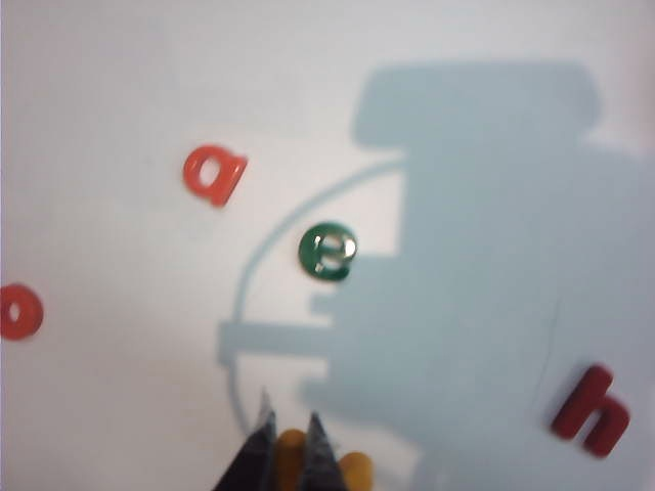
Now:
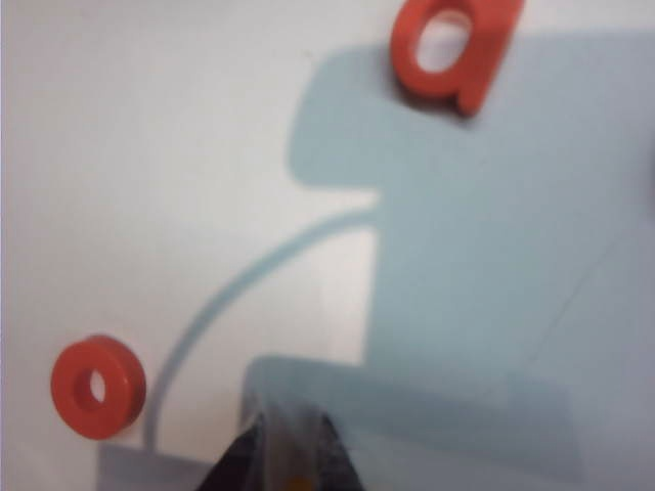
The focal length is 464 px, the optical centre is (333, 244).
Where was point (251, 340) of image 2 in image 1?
[103, 296]
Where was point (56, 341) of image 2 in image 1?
out of view
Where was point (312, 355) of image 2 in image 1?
[134, 307]
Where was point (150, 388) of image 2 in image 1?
[45, 315]
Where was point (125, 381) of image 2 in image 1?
[31, 310]
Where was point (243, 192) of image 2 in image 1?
[106, 219]
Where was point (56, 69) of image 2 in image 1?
[7, 131]
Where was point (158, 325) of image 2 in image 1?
[53, 282]
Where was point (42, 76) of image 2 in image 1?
out of view
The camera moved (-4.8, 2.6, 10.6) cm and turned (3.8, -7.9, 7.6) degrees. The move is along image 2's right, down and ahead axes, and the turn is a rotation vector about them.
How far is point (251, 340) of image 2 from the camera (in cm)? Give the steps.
Match in image 1: (103, 296)
Lens distortion: small
With the camera's turn undone = (103, 296) rotated by (-3.8, 7.9, -7.6) degrees = (186, 348)
Disparity in x = 186 - 251 = -65 px
Pixels from centre = 186 - 333 = -147 px
Depth = (focal length · move right - pixels from centre · move ahead) / disparity = (464 · (-4.8) - (-147) · 10.6) / (-65) = (-2227.2 - (-1558.2)) / (-65) = -669 / (-65) = 10.3 cm
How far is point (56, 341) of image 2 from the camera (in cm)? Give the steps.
Match in image 1: out of view, so can't triangulate
Depth ≈ 12.3 cm
